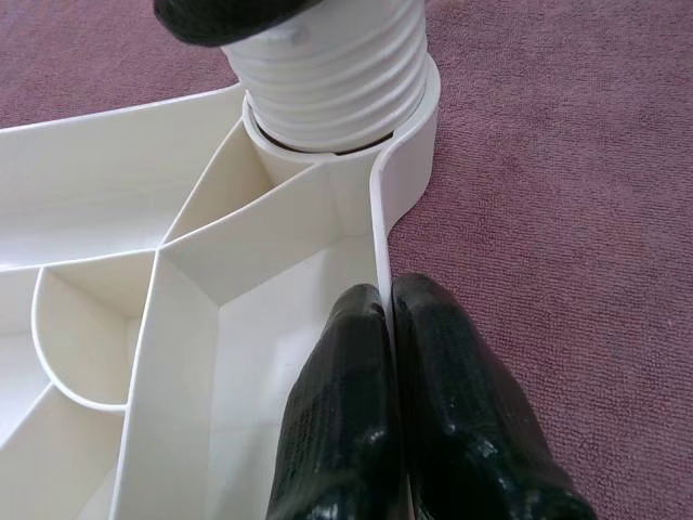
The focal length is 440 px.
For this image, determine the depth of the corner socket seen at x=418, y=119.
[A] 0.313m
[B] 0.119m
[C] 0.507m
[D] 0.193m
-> B
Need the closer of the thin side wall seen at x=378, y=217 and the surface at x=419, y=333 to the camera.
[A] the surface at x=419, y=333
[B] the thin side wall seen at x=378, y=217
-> A
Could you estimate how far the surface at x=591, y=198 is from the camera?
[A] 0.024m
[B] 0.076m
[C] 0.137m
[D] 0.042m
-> C
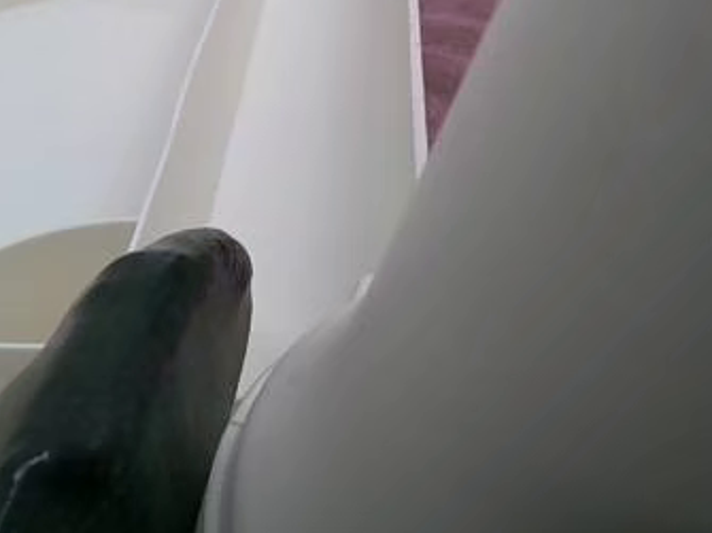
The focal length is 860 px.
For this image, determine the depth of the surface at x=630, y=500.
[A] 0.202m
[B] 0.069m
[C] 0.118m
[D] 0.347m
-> B
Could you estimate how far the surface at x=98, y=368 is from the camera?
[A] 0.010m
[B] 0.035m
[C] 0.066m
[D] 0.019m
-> C
